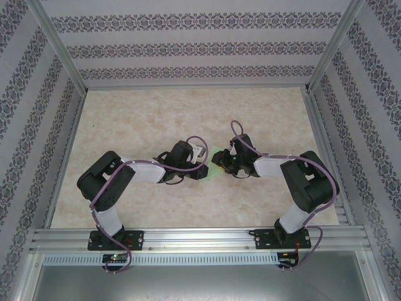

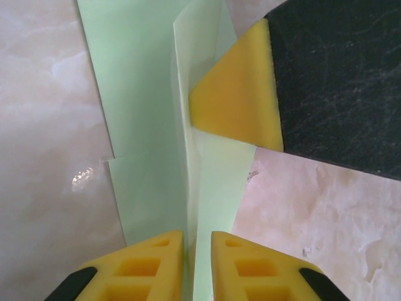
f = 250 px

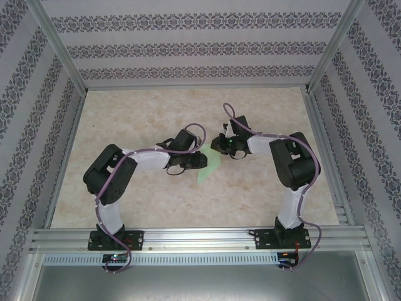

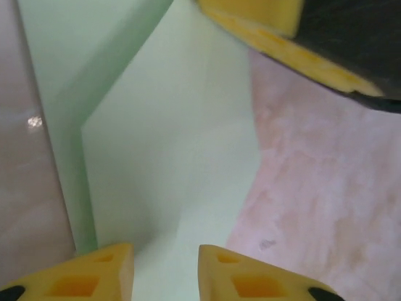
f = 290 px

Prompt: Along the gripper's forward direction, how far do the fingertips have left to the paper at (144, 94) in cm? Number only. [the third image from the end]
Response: 4.7

